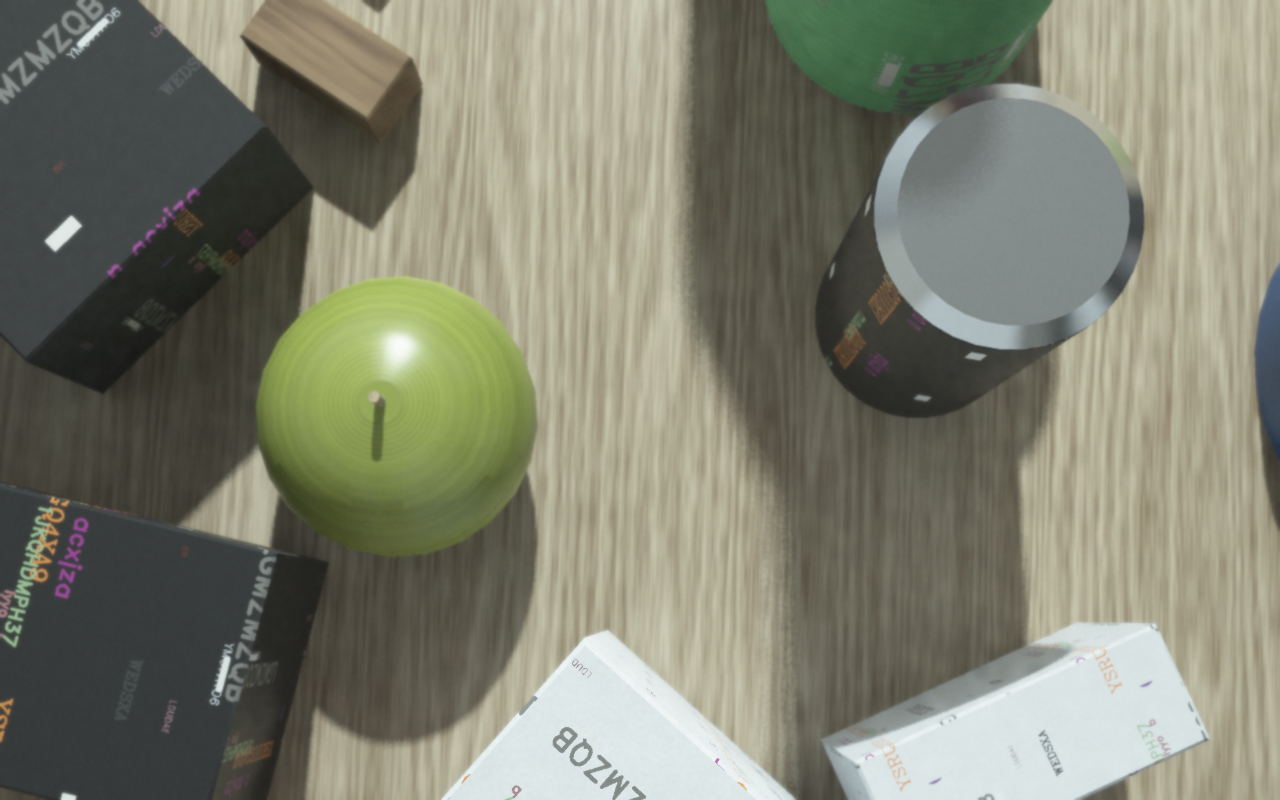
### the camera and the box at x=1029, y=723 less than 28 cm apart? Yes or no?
no

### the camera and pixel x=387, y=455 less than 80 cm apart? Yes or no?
yes

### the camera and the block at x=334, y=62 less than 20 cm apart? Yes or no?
no

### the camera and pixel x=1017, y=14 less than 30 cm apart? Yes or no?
no

